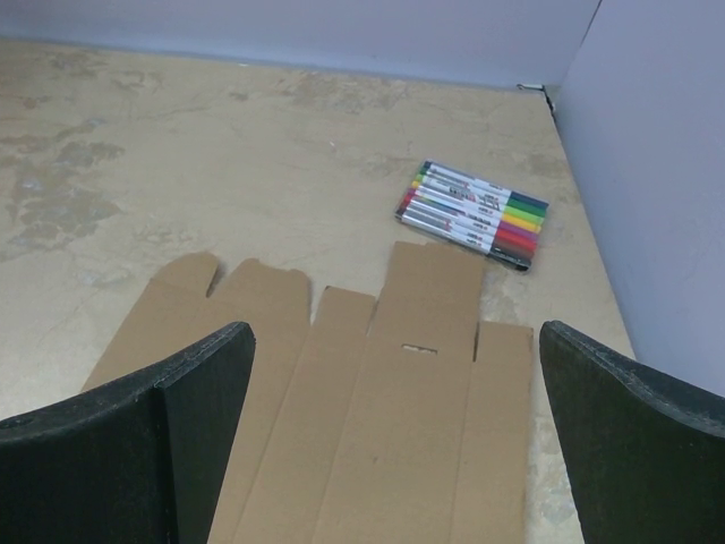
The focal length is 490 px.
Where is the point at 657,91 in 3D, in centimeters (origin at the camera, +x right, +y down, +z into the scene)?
(29.3, -18.0, 46.7)

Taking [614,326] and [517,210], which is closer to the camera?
[614,326]

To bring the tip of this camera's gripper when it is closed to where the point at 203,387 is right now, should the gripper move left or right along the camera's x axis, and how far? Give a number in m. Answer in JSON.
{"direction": "left", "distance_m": 0.046}

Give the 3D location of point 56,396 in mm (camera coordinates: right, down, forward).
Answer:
(-223, 91, 373)

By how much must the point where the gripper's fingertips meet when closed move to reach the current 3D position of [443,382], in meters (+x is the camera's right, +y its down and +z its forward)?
(0.057, 0.073, 0.250)

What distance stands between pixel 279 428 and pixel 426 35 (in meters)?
0.53

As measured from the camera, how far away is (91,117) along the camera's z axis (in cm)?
55.8

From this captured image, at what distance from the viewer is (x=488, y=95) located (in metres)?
0.65

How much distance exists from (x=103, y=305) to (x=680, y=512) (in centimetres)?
43.6

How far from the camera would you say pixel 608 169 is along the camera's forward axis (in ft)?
1.79

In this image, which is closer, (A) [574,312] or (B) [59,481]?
(B) [59,481]

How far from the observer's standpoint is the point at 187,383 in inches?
4.21

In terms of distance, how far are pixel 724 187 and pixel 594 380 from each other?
0.37 m

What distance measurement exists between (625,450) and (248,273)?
391 millimetres

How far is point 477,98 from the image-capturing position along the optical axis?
25.44 inches

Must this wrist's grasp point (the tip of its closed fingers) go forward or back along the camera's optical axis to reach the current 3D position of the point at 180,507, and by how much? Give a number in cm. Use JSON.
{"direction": "back", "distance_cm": 4.6}

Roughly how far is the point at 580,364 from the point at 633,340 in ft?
1.38

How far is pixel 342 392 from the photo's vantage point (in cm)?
38.9

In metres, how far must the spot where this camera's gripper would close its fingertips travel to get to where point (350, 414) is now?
0.25

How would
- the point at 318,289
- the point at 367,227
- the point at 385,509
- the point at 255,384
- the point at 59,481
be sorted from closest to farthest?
the point at 59,481
the point at 385,509
the point at 255,384
the point at 318,289
the point at 367,227

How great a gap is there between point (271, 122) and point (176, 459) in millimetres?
525

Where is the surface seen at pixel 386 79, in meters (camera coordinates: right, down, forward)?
(0.033, -0.253, 0.651)

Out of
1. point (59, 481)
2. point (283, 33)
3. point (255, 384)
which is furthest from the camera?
point (283, 33)

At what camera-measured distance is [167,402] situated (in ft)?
0.32

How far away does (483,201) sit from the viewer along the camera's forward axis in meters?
0.51

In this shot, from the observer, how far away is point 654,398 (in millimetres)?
82

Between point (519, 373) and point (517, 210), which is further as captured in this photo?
point (517, 210)
